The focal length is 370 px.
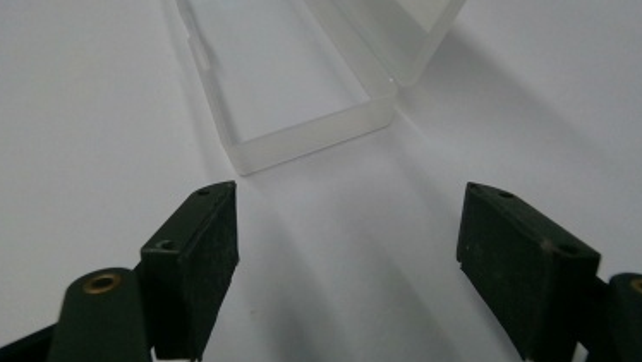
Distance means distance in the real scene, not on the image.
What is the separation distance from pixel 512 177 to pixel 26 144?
0.21 m

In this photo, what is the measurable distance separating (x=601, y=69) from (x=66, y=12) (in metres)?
0.29

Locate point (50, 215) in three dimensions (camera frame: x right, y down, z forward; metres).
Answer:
(-0.107, 0.014, 0.144)

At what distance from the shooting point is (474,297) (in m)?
0.12

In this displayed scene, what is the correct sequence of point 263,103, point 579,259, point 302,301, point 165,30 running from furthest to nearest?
point 165,30, point 263,103, point 302,301, point 579,259

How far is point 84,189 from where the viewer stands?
5.90 inches

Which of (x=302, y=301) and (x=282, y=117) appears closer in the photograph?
(x=302, y=301)

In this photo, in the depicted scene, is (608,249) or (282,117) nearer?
(608,249)

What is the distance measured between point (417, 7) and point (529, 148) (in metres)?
0.07

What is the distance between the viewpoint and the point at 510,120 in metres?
0.16

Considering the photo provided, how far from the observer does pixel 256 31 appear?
0.654ft

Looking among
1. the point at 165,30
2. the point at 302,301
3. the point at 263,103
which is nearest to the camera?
the point at 302,301

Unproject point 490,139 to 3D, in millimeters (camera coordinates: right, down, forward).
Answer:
(68, -17, 152)

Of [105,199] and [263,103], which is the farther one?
[263,103]

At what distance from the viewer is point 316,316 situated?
0.386ft

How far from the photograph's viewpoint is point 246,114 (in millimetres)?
167

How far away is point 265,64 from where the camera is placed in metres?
0.18

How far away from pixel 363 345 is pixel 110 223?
102 millimetres

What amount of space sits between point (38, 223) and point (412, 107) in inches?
6.28

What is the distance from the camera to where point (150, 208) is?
0.14 meters

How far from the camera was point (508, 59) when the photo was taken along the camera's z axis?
17.6cm

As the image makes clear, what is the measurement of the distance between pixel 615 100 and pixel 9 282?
0.25m

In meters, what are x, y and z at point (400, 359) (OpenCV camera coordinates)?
(0.023, 0.052, 0.110)
